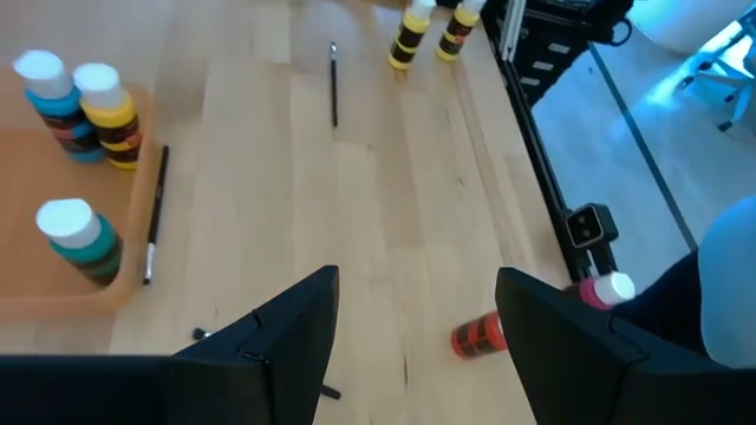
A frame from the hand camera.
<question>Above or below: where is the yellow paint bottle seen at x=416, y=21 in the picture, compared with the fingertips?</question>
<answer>Above</answer>
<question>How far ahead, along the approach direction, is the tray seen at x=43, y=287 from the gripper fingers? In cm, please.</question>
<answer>16 cm</answer>
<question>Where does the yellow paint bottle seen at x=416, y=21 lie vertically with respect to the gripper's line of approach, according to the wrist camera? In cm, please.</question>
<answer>Up 12 cm</answer>
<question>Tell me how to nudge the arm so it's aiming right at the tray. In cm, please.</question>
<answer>Left 27 cm and down 10 cm</answer>
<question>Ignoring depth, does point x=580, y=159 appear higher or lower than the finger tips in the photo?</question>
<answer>Higher</answer>
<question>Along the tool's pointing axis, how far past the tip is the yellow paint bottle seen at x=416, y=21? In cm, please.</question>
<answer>43 cm</answer>
